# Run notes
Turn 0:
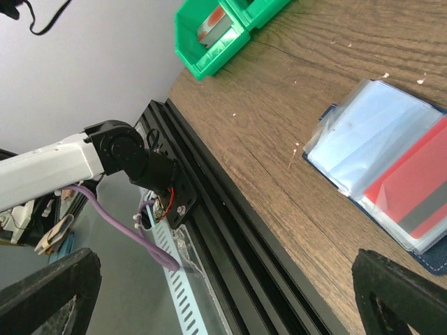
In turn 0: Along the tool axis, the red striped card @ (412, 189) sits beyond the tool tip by 11.0cm.
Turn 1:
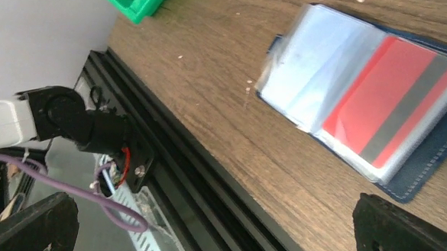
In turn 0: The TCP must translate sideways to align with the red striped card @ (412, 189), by 14.3cm right.
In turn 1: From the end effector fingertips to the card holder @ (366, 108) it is 16.9cm.
